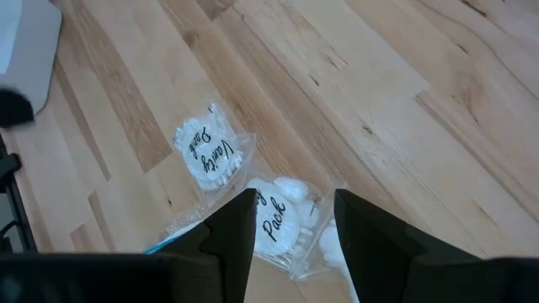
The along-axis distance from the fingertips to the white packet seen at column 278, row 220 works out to 4.6in.
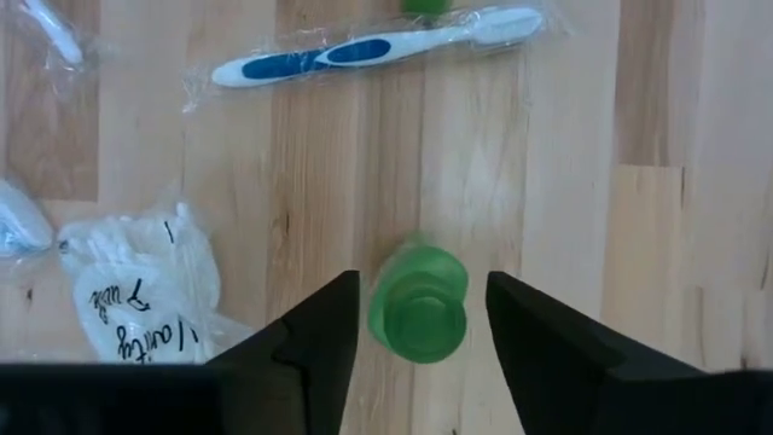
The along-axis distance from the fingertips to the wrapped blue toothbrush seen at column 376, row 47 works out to 4.3in.
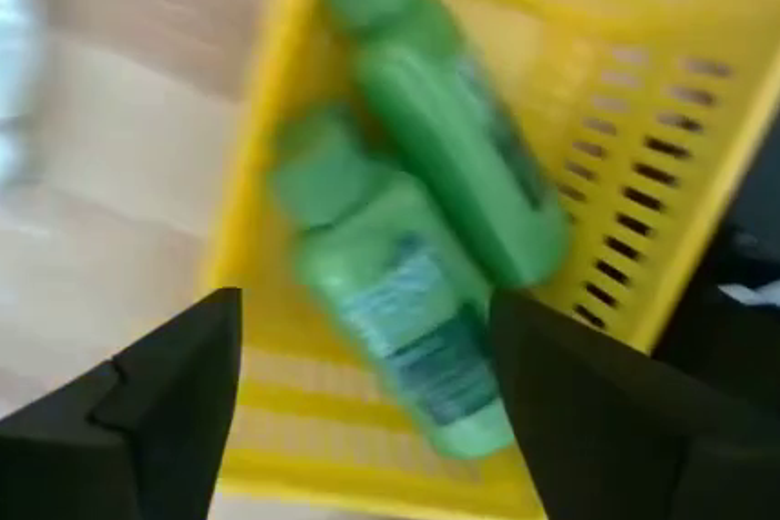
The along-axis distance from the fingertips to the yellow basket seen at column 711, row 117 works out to 1.9in.
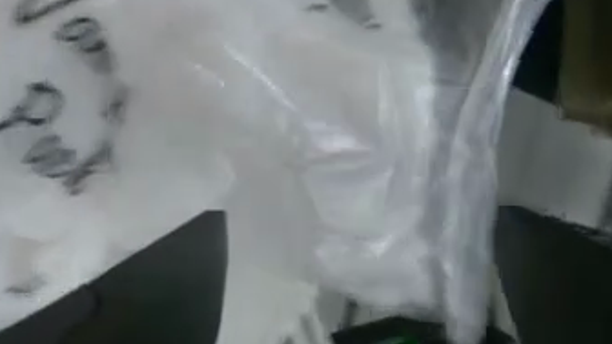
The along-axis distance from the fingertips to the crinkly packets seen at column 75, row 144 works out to 2.9in.
